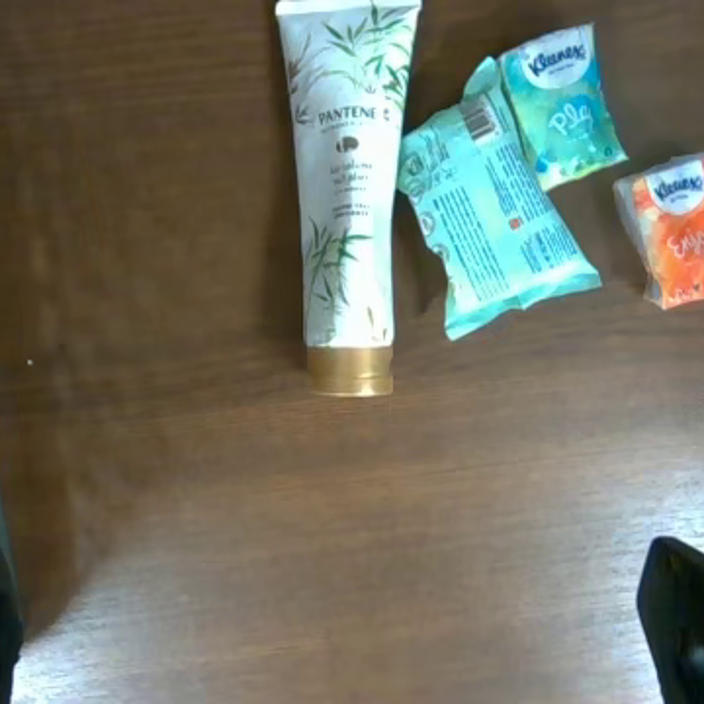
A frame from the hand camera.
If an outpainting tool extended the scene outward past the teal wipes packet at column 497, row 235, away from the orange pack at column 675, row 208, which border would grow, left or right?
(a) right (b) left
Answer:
(b)
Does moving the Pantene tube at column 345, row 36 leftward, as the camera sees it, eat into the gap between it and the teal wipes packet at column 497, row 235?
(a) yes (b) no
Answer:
(b)
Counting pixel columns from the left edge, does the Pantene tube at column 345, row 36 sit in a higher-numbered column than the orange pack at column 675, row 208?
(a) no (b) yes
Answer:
(a)
